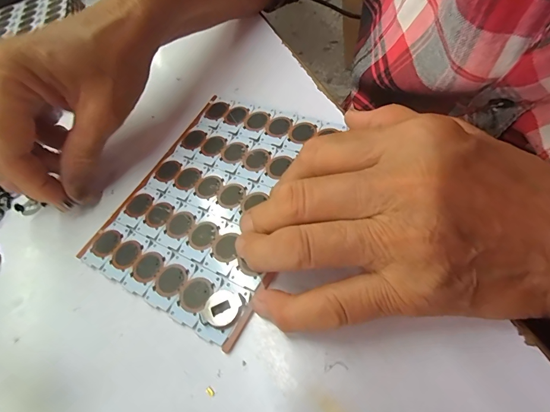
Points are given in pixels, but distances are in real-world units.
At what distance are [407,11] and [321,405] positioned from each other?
0.222 m

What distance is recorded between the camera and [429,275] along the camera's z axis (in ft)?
0.407

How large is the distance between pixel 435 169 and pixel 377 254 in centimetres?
3.8

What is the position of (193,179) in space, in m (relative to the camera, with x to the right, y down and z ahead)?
(-0.053, -0.017, 0.225)

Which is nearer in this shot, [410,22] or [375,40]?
[410,22]

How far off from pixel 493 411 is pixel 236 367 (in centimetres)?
10.3

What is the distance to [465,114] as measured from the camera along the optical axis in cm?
21.0

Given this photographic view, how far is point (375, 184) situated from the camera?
132 mm

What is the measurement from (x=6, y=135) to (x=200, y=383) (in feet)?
0.542

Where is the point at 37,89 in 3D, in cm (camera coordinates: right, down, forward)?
(-13.1, -6.4, 18.8)

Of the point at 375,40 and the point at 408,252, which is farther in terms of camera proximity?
the point at 375,40

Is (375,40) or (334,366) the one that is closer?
(334,366)

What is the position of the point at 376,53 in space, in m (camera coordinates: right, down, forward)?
(0.070, -0.106, 0.236)

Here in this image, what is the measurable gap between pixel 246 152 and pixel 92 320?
13.4cm

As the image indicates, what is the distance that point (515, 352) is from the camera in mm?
136

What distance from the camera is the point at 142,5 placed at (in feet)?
0.689

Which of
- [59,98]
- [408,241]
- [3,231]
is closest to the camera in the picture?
[408,241]

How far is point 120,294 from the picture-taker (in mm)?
192

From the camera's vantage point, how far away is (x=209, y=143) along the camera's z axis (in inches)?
9.42

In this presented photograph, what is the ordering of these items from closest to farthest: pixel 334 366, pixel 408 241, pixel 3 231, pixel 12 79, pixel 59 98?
pixel 408 241, pixel 334 366, pixel 12 79, pixel 59 98, pixel 3 231

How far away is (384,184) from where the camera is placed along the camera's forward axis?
0.426ft

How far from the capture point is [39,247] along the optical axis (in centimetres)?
22.6

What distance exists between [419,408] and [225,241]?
0.118 meters
